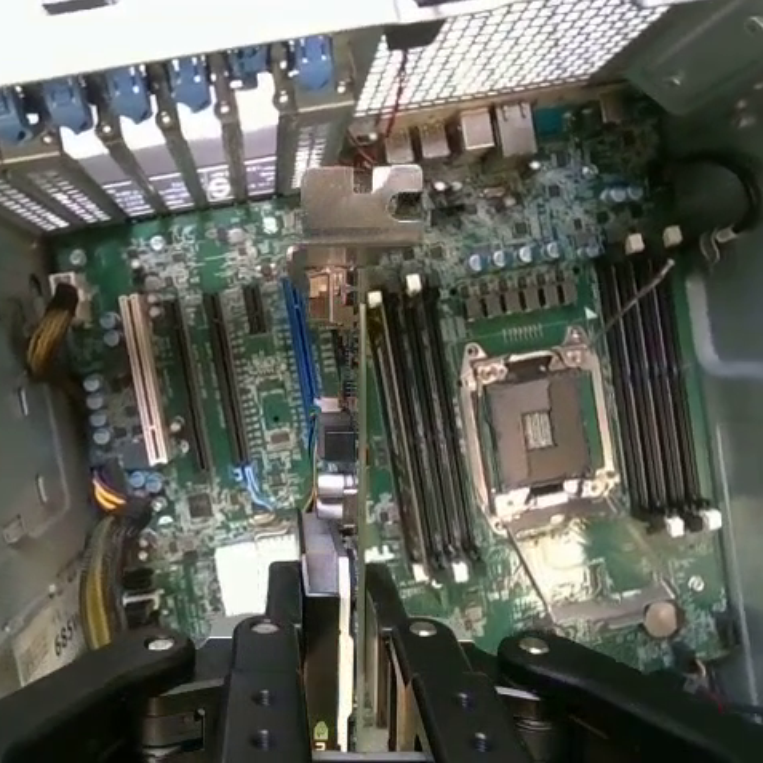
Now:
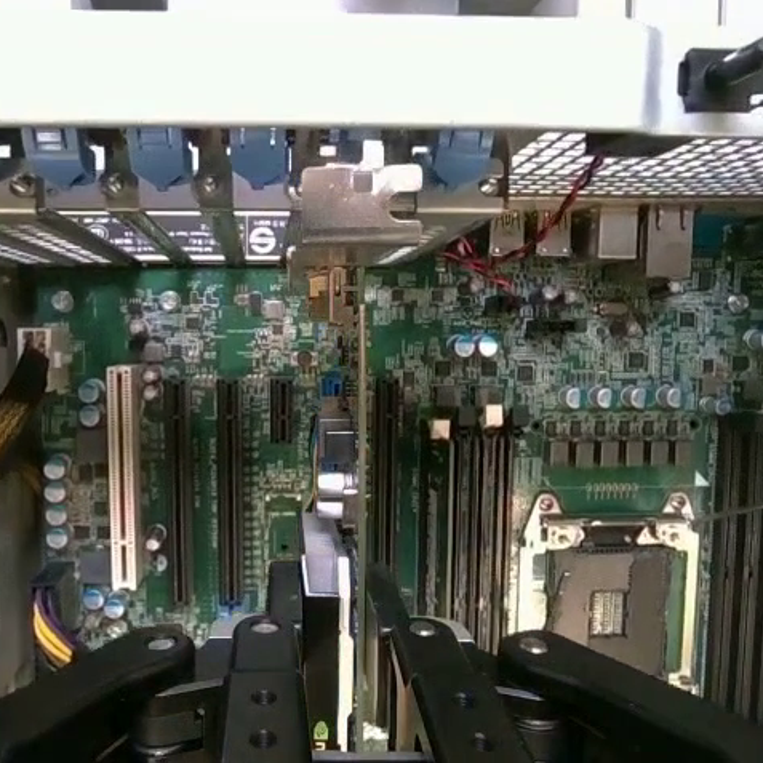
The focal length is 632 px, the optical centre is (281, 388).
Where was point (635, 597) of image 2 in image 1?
[557, 413]
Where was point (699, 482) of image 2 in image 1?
[589, 315]
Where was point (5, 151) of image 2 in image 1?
[35, 118]
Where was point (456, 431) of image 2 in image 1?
[388, 299]
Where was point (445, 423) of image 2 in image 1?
[377, 293]
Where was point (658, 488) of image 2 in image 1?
[557, 324]
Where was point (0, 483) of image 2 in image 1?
[53, 390]
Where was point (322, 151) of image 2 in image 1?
[232, 84]
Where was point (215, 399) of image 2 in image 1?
[203, 311]
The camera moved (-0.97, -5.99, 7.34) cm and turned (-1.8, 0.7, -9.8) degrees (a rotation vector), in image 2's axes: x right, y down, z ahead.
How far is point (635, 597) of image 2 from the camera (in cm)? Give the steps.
Match in image 1: (557, 413)
Lens distortion: small
Without the rotation = (557, 413) rotated by (1.8, -0.7, 9.8) degrees = (541, 439)
Disparity in y = 439 - 597 = -158 px
Pixels from centre = 439 - 388 = 51 px
Depth = (focal length · move down - pixels from centre · move ahead) / disparity = (632 · (-5.99) - 51 · 7.34) / (-158) = (-3785.68 - 374.34) / (-158) = -4160.02 / (-158) = 26.3 cm
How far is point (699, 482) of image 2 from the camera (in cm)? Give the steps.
Match in image 1: (589, 315)
Lens distortion: small
Without the rotation = (589, 315) rotated by (1.8, -0.7, 9.8) degrees = (590, 348)
Disparity in y = 348 - 482 = -134 px
Pixels from centre = 348 - 388 = -40 px
Depth = (focal length · move down - pixels from centre · move ahead) / disparity = (632 · (-5.99) - (-40) · 7.34) / (-134) = (-3785.68 - (-293.6)) / (-134) = -3492.08 / (-134) = 26.1 cm
